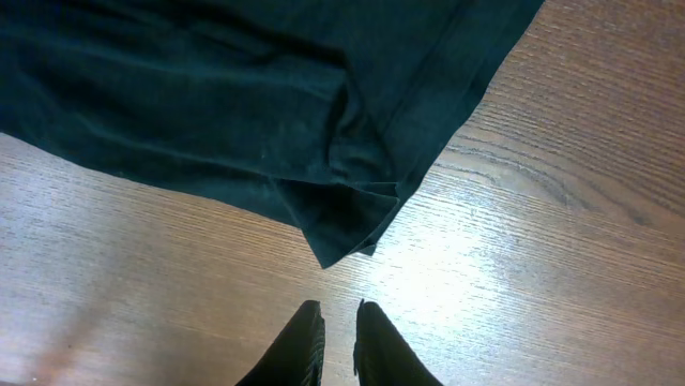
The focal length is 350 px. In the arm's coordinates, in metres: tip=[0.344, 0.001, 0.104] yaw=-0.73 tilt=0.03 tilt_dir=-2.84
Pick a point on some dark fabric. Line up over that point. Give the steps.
Dark fabric: pixel (282, 107)
Going straight down, the gripper lands at: (343, 168)
Offset right in the picture ≈ -0.033 m
Offset up in the picture ≈ 0.032 m
Picture right, in the arm's axes = (cos(yaw), sin(yaw)) = (cos(-0.73), sin(-0.73)) = (0.745, -0.667)
Picture up, in the arm's axes = (-sin(yaw), cos(yaw)) = (0.667, 0.745)
Move = offset right * picture right + offset up * picture up = -0.033 * (0.745, -0.667) + 0.032 * (0.667, 0.745) = (-0.003, 0.046) m
New position = tip + move = (0.344, 0.001) + (-0.003, 0.046) = (0.341, 0.047) m
Length of the move = sqrt((-0.003)^2 + 0.046^2) = 0.046 m
Lined up already (within 0.02 m)? 0.046 >= 0.02, so no
